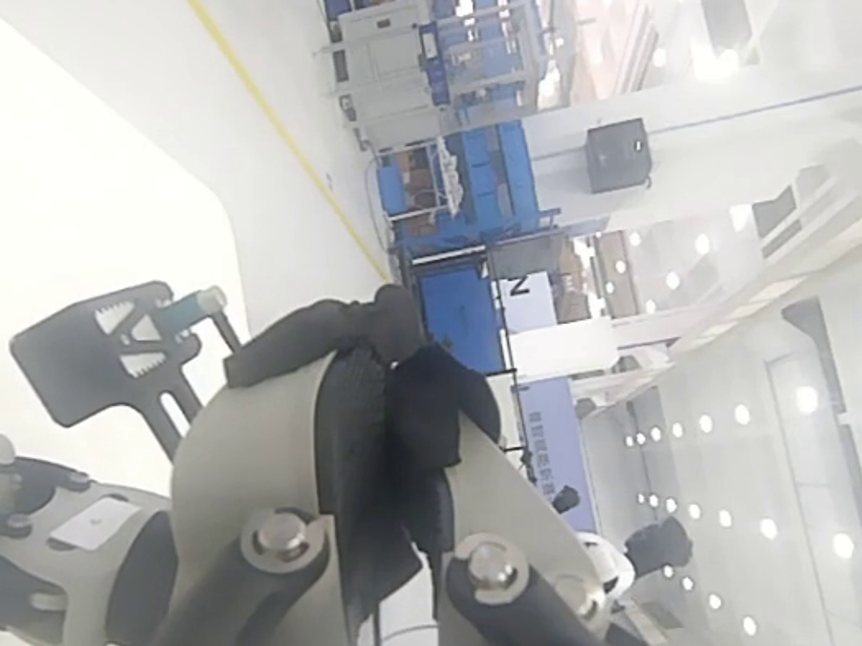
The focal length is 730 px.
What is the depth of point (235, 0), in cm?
343.5
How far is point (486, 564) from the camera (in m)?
0.090
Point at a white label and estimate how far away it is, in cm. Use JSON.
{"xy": [84, 531], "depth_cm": 28.5}
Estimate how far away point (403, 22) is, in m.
5.361
